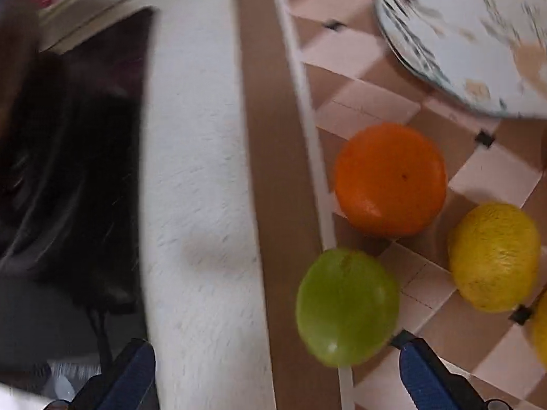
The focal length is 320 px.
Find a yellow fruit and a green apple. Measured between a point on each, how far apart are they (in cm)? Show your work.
Yellow fruit: at (495, 244), depth ≈ 13.2 cm
Green apple: at (347, 296), depth ≈ 14.7 cm
Offset in the image plane ≈ 8.0 cm
Depth offset = 14.7 - 13.2 = 1.5 cm
Distance = √(offset in the image plane² + depth offset²) = √(8.0² + 1.5²) = 8.1 cm
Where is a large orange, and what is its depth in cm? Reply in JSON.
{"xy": [391, 185], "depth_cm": 15.2}
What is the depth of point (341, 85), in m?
0.214
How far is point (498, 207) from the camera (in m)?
0.141
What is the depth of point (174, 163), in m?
0.240
